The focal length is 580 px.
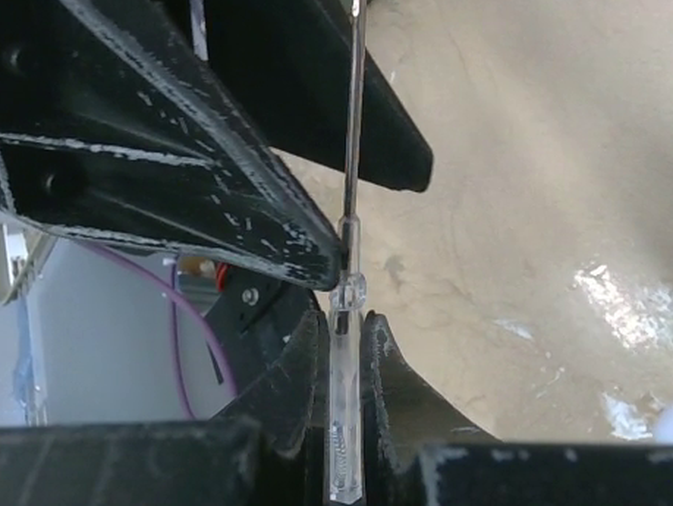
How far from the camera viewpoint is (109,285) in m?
0.681

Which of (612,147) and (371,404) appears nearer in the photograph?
(371,404)

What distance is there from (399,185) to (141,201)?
6.8 centimetres

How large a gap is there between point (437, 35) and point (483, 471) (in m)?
0.374

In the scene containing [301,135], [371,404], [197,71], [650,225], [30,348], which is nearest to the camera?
[371,404]

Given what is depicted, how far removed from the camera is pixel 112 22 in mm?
104

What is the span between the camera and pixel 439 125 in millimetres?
358

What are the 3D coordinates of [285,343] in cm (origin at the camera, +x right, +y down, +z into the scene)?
(-3.8, 6.8, 43.2)

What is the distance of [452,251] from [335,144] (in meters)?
0.189

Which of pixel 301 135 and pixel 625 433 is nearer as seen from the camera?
pixel 625 433

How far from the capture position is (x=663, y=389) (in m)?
0.244

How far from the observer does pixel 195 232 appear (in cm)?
13.5

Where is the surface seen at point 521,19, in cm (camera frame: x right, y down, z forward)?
(10.5, -13.3, 32.4)

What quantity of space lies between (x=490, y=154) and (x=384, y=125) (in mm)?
192

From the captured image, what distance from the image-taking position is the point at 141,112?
0.402 feet

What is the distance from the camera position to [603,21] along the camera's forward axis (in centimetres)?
28.7

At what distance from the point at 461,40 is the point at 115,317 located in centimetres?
49.1

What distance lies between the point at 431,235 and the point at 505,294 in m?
0.063

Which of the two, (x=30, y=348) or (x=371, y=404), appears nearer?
(x=371, y=404)

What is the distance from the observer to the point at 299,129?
0.168 meters

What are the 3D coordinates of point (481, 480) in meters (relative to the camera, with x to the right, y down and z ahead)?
(0.008, 0.013, 0.032)

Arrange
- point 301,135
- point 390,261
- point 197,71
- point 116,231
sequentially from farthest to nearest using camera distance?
point 390,261, point 301,135, point 116,231, point 197,71

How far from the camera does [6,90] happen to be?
0.401ft
